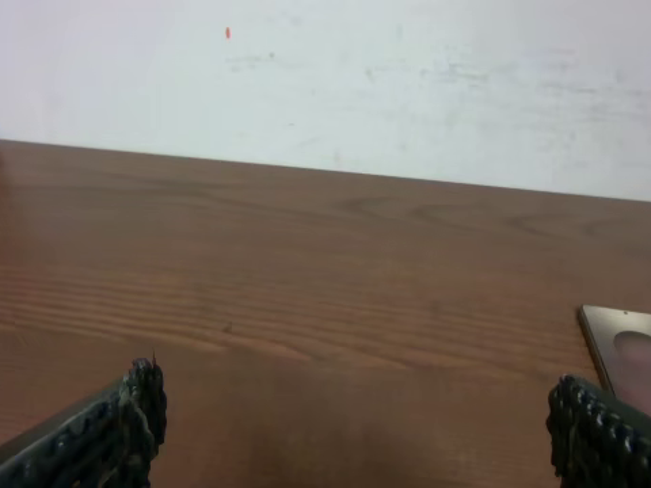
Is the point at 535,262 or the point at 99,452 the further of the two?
the point at 535,262

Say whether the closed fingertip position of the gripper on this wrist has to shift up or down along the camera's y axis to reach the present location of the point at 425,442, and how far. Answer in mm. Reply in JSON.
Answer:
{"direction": "down", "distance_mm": 89}

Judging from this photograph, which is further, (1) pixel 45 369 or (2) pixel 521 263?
(2) pixel 521 263

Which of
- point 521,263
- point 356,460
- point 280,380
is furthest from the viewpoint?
point 521,263

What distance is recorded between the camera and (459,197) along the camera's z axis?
0.565 meters

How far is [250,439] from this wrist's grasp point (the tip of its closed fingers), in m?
0.200

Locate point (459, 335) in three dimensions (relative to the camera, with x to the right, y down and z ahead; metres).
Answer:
(0.108, 0.074, 0.347)

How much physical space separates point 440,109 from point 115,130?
445 millimetres

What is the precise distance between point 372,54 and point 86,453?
0.542 metres

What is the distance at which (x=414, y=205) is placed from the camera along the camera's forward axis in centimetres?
53.7

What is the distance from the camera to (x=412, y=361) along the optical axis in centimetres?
32.2

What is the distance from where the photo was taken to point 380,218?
0.508 m

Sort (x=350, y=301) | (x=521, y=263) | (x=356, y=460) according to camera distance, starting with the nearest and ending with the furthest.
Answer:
(x=356, y=460) → (x=350, y=301) → (x=521, y=263)

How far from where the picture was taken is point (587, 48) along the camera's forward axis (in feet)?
1.615

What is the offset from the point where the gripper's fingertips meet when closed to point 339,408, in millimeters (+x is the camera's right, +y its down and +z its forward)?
(2, 74, 193)

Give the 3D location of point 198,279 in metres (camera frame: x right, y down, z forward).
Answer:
(-0.111, 0.032, 0.402)

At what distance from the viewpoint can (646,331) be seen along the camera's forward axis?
338 mm

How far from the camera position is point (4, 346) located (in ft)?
1.088

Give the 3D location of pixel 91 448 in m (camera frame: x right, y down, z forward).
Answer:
(-0.036, 0.032, 0.071)

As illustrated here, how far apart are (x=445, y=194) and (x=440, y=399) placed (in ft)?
1.089

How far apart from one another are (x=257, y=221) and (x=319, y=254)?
0.093m

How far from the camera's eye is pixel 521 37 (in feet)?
1.635

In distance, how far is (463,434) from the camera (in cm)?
27.1

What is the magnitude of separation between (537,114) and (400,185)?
19.6 centimetres

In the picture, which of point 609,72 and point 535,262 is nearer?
point 535,262

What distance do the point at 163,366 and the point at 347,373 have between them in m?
0.128

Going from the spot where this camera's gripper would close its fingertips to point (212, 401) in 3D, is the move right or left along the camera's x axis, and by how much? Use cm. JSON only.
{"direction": "left", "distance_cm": 8.0}
